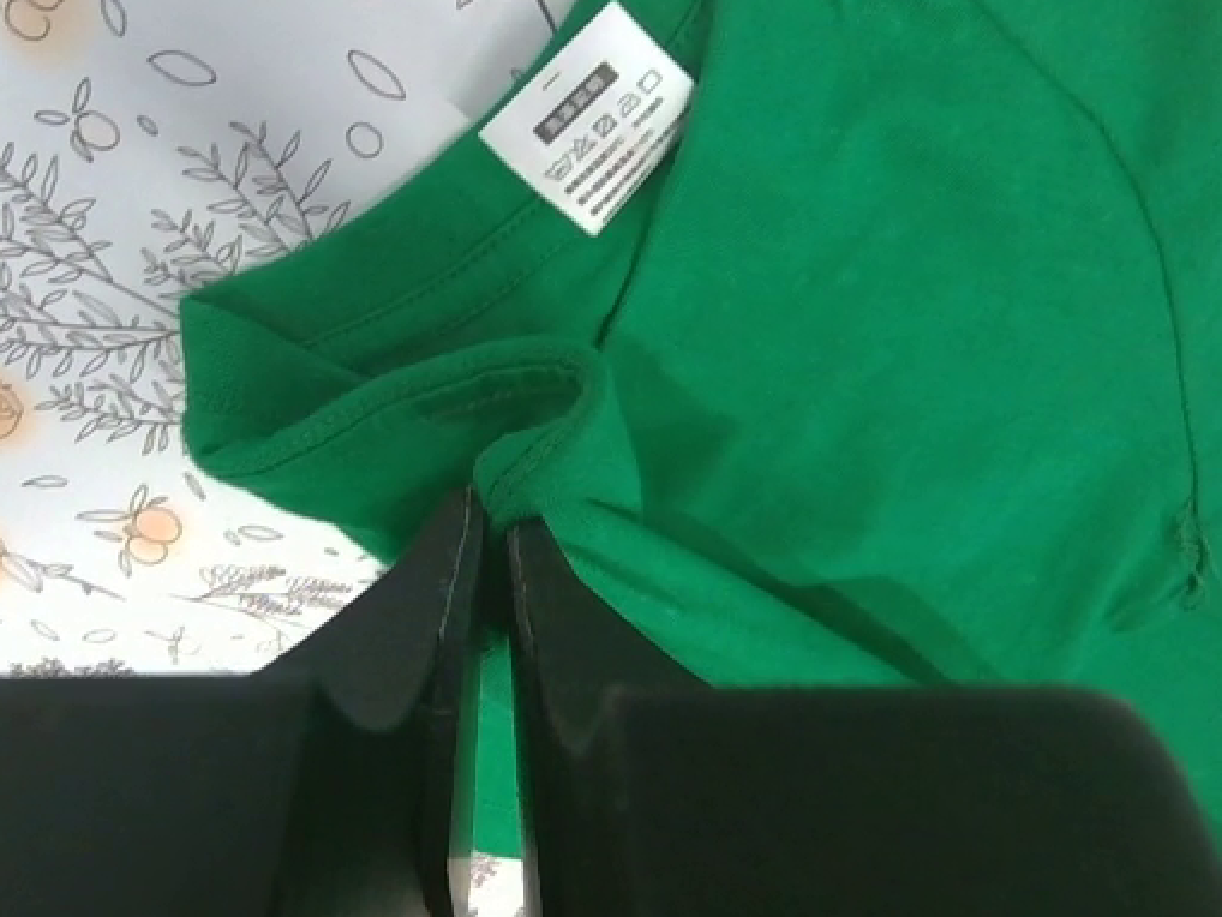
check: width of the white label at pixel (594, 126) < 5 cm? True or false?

True.

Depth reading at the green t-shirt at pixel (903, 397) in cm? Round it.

About 20 cm.

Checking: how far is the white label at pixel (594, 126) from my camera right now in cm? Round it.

About 16 cm.

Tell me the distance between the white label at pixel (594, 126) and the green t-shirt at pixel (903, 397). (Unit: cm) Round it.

About 9 cm.

